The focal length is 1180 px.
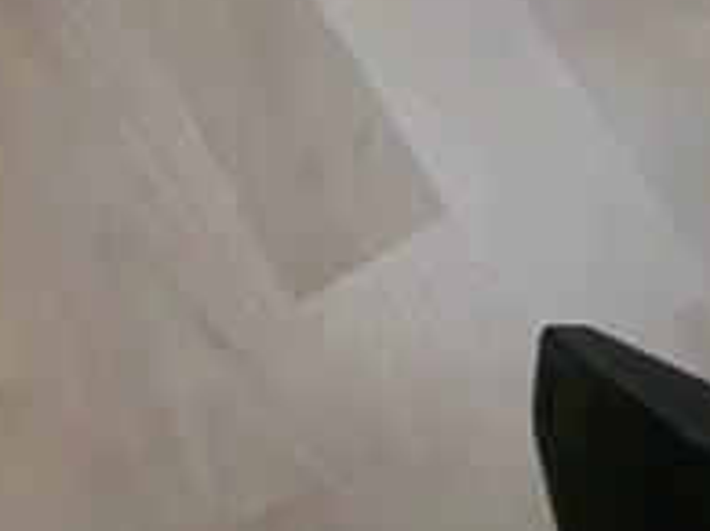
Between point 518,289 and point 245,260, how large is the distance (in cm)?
7.2

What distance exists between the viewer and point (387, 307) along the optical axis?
0.321 m

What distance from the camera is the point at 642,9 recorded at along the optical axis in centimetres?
32.8

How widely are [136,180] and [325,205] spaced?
0.054 m

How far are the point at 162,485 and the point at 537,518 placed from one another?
3.76 inches

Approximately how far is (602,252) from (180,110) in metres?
0.119

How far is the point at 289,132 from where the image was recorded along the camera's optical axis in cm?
32.9

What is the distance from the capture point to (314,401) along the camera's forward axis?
318 mm

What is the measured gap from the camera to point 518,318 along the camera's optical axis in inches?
12.54

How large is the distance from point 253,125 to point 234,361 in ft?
0.216

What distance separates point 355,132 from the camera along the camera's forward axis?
0.328 metres

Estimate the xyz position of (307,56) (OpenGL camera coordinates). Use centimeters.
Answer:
(-1.4, 5.9, -33.1)

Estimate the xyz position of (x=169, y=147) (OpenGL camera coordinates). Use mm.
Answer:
(-53, 34, -330)

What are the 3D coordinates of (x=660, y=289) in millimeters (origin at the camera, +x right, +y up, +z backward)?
(75, -5, -318)

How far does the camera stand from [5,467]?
0.320 metres

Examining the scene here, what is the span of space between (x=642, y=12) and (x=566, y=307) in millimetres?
82

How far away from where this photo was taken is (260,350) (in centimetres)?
32.1

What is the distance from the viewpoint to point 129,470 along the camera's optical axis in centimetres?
31.9
